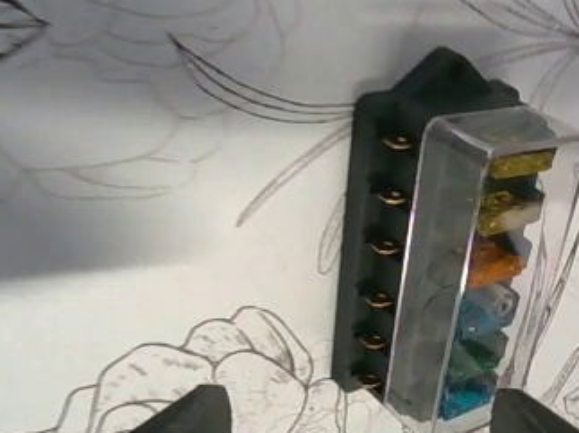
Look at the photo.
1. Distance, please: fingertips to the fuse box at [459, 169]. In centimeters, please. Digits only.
6.3
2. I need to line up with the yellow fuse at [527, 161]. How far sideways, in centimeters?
4.6 to the right
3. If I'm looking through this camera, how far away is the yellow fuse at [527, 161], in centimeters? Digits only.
17.2
